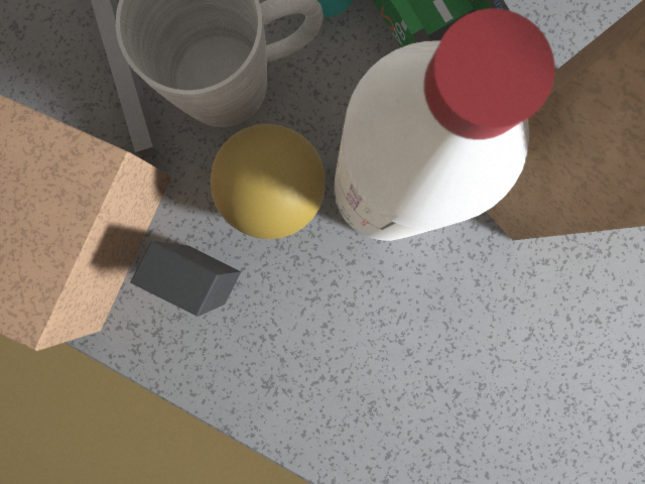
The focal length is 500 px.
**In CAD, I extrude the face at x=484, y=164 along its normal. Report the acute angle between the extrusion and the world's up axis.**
62 deg

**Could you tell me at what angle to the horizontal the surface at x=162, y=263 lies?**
0 deg

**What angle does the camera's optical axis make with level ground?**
88 deg

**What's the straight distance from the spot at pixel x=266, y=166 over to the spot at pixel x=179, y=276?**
7 centimeters

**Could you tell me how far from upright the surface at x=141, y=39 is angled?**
3 deg

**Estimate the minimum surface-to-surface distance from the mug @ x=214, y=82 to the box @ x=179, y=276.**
7 centimeters

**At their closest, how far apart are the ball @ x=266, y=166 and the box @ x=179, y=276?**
2 centimeters

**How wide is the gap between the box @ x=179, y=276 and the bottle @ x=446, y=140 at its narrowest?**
7 centimeters

